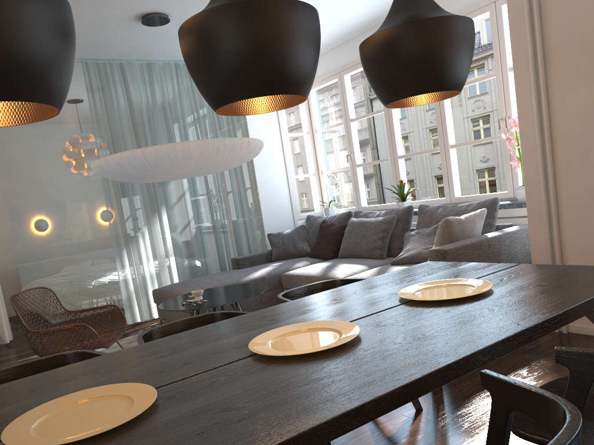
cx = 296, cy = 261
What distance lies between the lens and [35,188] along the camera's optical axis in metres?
4.87

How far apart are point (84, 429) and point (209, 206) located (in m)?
4.82

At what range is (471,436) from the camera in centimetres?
221

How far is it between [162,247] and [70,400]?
4.32 meters

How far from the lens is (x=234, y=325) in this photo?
1.98 metres

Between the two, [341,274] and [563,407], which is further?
[341,274]

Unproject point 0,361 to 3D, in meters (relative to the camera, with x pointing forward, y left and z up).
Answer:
(4.92, 2.84, -0.97)

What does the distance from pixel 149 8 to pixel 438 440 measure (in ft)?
12.6

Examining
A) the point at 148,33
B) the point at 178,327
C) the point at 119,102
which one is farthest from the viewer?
the point at 119,102

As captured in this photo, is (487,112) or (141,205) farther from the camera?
(487,112)

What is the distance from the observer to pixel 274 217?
635 cm

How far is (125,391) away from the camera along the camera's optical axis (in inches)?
53.9

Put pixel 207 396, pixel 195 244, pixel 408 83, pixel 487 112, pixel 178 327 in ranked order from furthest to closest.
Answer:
pixel 487 112
pixel 195 244
pixel 178 327
pixel 408 83
pixel 207 396

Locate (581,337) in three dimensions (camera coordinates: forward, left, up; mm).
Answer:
(3188, -1768, -476)

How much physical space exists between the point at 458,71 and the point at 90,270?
172 inches

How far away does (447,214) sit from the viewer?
4.32 m

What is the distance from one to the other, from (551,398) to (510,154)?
389 centimetres

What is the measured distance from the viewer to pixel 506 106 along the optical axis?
4.38m

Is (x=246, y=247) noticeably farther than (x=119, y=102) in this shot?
Yes

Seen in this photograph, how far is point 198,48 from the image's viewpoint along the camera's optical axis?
1.36 m

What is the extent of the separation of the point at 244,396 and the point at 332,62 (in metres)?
5.58

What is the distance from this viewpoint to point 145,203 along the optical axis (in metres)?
5.46

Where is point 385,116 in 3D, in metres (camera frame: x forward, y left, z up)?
(5.55, -0.96, 1.57)
